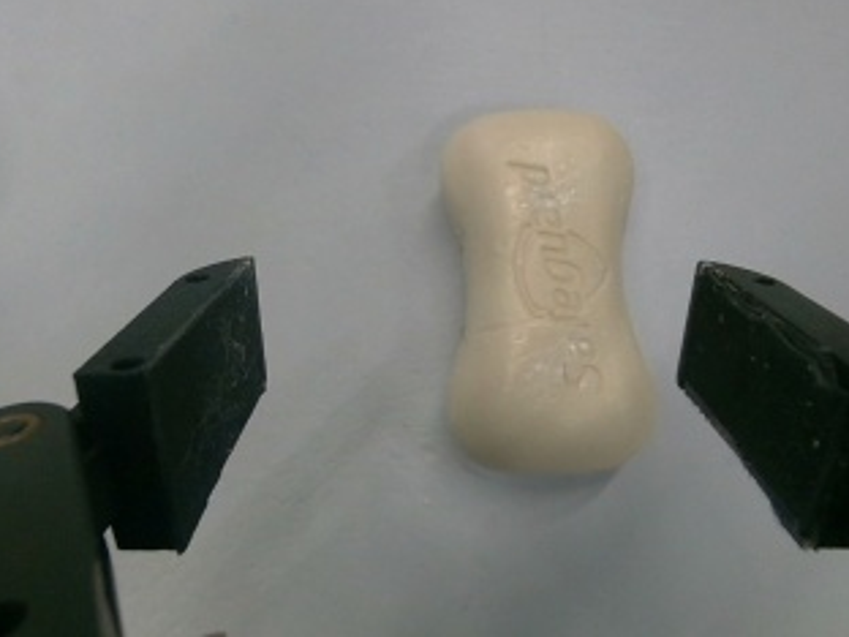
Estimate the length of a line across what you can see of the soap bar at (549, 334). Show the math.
Physical size ≈ 8.9 cm
Opposite edges: (544, 112), (553, 471)
Apparent size = √((553 − 544)² + (471 − 112)²) = 359 px
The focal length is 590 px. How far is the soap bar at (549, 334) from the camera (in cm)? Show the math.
Depth = focal length × physical size ÷ apparent size = 590 × 8.9 ÷ 359 = 14.6 cm
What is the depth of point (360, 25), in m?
0.186
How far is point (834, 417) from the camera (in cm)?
7.1
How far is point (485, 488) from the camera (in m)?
0.160
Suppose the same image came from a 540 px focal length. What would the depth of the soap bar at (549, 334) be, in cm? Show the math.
Depth = focal length × physical size ÷ apparent size = 540 × 8.9 ÷ 359 = 13.4 cm
